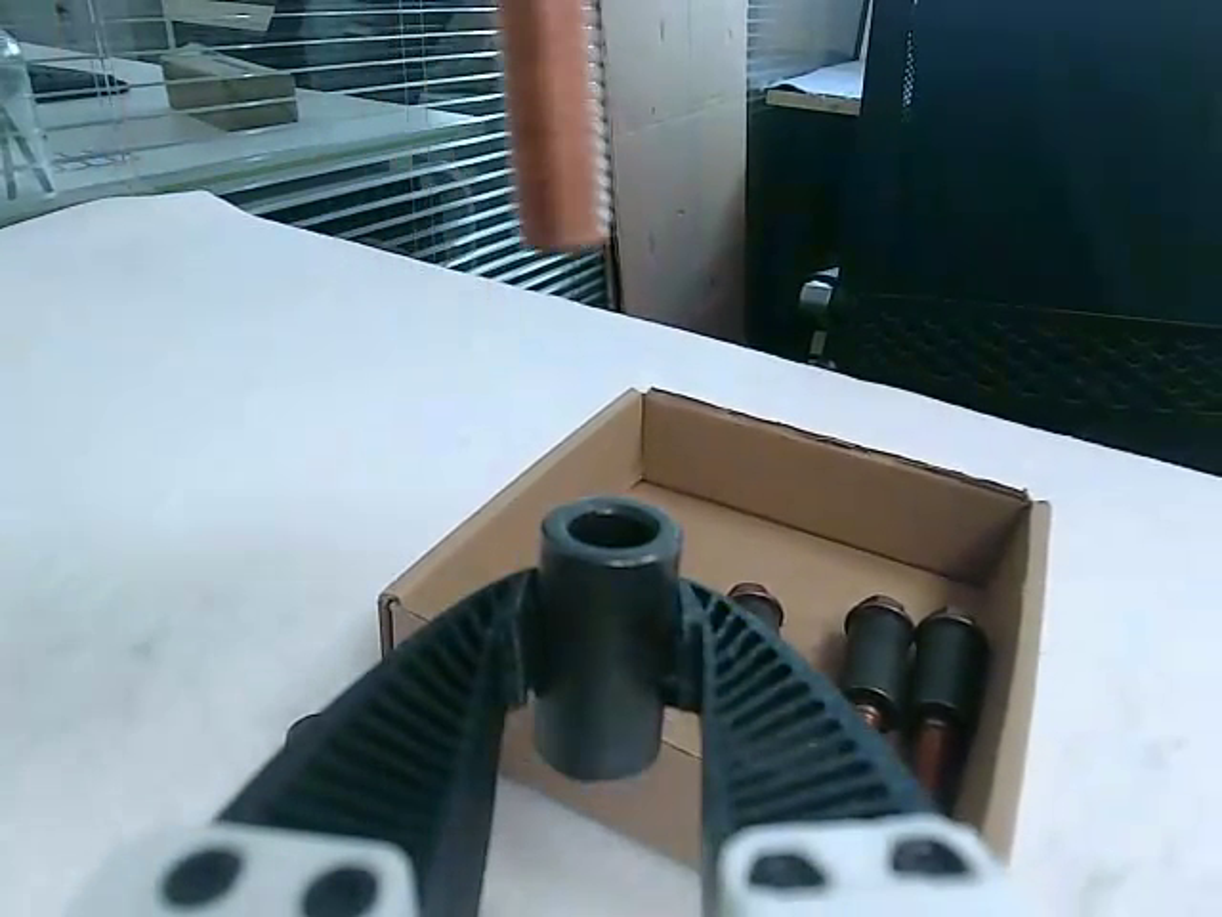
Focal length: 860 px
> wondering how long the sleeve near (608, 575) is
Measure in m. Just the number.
0.041
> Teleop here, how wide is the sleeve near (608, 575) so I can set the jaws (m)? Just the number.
0.019
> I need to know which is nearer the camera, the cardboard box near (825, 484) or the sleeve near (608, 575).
sleeve
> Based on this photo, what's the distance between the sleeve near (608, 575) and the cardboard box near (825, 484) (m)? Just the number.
0.216
